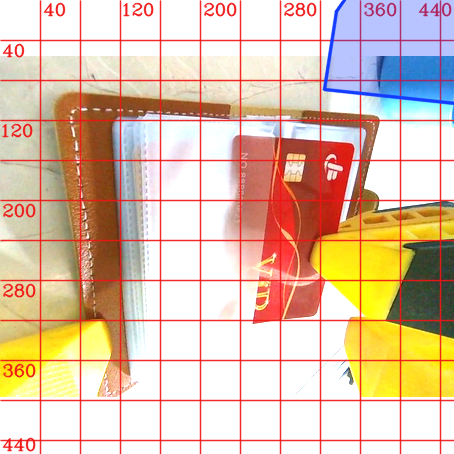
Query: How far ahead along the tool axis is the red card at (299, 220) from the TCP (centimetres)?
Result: 4.2 cm
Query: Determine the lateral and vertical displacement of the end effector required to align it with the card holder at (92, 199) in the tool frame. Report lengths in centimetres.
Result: left: 3.5 cm; up: 4.7 cm
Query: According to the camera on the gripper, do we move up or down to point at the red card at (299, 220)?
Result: up
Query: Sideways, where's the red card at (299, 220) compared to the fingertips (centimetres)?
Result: right: 3.2 cm
